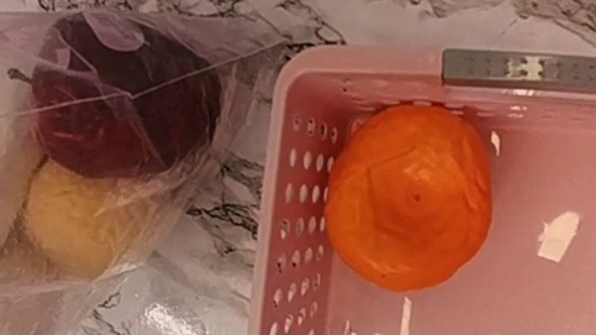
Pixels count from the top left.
Input: left or right: which way should the round orange toy fruit @ (411, 204) move to be centred horizontally in the shot?
Output: Left
Input: Robot gripper fingers open to 3cm: is the round orange toy fruit @ (411, 204) narrow enough to fit between them?
Output: Nope
